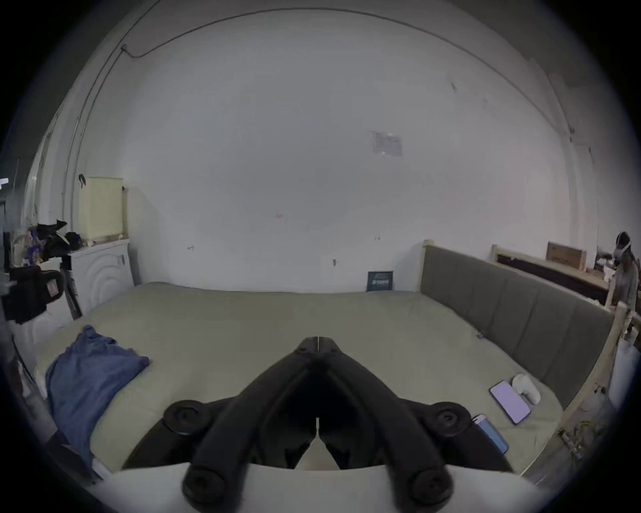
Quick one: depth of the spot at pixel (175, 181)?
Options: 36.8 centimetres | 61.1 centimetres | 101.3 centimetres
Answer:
101.3 centimetres
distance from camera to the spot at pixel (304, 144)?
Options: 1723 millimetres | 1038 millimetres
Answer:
1038 millimetres
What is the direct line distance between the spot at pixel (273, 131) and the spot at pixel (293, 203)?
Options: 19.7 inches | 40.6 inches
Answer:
19.7 inches
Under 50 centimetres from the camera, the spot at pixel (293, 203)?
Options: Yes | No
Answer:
No
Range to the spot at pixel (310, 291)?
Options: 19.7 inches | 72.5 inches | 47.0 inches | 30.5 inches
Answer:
47.0 inches
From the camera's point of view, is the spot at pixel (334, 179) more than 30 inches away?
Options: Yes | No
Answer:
Yes
